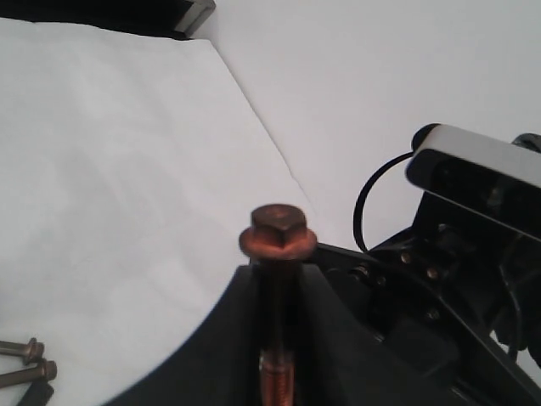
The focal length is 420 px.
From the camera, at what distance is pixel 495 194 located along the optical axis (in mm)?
174

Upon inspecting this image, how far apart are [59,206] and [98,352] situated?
14.0 centimetres

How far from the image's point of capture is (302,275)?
0.354 ft

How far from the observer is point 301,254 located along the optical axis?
10.5cm

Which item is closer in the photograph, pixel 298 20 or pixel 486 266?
pixel 486 266

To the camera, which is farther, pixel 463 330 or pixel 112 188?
pixel 112 188

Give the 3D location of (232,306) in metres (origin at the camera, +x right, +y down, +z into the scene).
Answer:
(-0.008, 0.022, 0.092)

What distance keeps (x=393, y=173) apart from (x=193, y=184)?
329mm

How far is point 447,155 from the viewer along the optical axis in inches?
7.09

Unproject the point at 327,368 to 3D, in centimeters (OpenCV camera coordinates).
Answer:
(0.9, 2.7, 7.0)

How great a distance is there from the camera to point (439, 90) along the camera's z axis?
2.020 feet

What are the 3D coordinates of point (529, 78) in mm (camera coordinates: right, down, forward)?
(346, -167, 558)

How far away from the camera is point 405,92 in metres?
0.640

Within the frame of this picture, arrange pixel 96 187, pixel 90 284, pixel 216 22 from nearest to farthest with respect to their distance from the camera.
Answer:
1. pixel 90 284
2. pixel 96 187
3. pixel 216 22

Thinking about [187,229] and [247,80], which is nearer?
[187,229]

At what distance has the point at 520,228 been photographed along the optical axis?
0.172 meters

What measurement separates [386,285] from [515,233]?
2.36 inches

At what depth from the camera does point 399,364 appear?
0.236 ft

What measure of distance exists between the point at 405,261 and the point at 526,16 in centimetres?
51.6

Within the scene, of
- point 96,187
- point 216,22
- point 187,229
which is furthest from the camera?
point 216,22

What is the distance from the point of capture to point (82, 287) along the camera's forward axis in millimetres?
384

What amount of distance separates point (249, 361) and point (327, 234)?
69.5 centimetres

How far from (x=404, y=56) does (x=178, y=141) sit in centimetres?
35.9
